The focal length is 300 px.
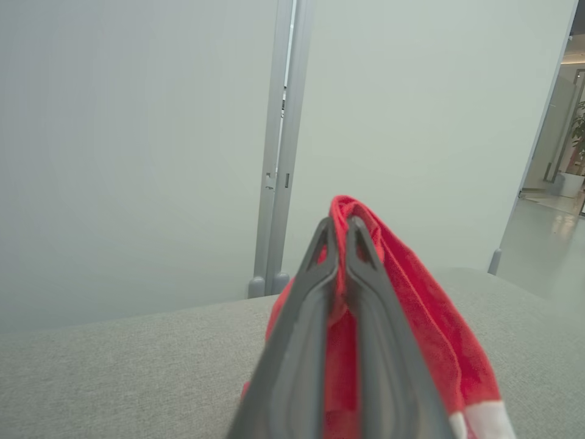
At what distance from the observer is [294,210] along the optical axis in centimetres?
75.4

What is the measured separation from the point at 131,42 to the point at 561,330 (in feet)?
2.881

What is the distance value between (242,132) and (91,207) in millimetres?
312

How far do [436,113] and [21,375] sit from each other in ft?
2.979

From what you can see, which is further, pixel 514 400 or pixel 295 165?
pixel 295 165

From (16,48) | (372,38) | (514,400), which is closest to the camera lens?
(514,400)

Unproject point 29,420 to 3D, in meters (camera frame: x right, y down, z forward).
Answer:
(-0.202, 0.155, 0.243)

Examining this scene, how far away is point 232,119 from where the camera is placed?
2.052 ft

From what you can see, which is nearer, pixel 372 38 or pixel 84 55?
pixel 84 55

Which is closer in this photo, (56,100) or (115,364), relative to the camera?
(115,364)

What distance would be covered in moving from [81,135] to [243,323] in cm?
43.1

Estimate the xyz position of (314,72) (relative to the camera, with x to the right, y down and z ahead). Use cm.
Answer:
(4.9, -33.1, 65.9)

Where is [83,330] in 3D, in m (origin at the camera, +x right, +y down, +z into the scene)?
(-0.226, 0.121, 0.348)

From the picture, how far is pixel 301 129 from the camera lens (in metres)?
0.691

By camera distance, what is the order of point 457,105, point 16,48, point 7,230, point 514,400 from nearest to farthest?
point 514,400
point 16,48
point 7,230
point 457,105

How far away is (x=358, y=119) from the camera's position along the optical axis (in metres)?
0.741

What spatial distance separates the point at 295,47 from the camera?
621mm

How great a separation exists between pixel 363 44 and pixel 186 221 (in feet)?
1.786

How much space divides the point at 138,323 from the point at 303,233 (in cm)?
47.2

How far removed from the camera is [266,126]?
0.658m

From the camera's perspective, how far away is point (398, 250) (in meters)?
0.104

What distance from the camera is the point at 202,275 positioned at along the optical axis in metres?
0.712

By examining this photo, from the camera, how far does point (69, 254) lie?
592 mm
